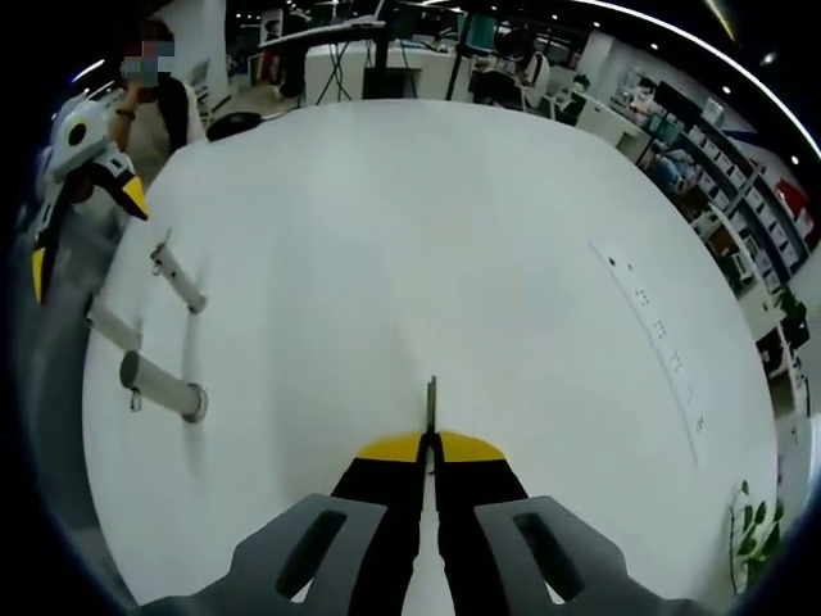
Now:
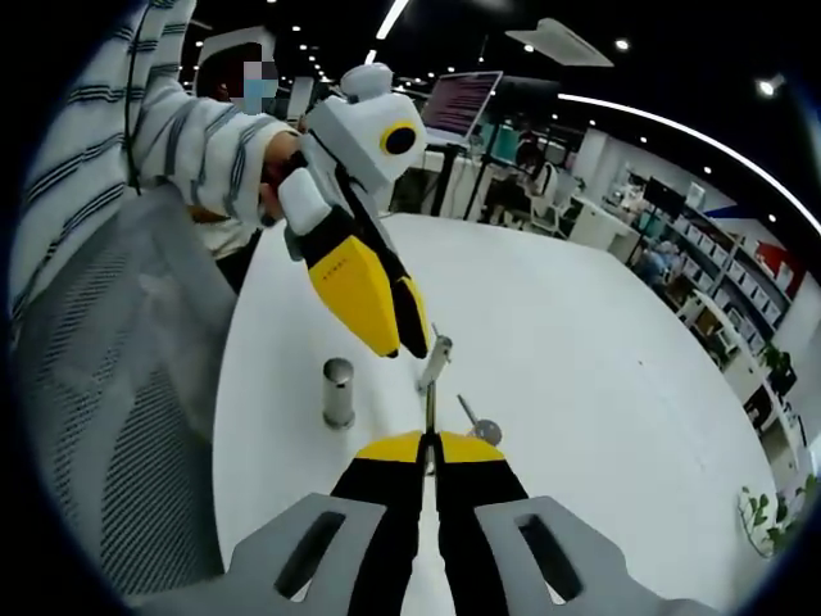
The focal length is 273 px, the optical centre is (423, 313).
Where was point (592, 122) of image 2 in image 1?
[596, 24]
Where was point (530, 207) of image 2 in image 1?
[520, 96]
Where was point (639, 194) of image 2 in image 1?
[649, 96]
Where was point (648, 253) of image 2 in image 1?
[660, 158]
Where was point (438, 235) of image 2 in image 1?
[333, 119]
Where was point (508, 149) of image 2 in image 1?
[485, 36]
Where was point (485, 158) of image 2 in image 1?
[460, 48]
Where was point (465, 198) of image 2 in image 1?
[441, 90]
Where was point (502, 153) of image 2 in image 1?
[478, 41]
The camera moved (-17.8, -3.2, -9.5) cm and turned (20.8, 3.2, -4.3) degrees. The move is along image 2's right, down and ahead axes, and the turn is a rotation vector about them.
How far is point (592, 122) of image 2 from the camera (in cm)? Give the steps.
Same point in image 1: (596, 24)
Lens distortion: too large to triangulate
Estimated depth ≈ 392.3 cm
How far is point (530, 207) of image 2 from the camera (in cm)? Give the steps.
Same point in image 1: (520, 96)
Lens distortion: too large to triangulate
Estimated depth ≈ 214.2 cm
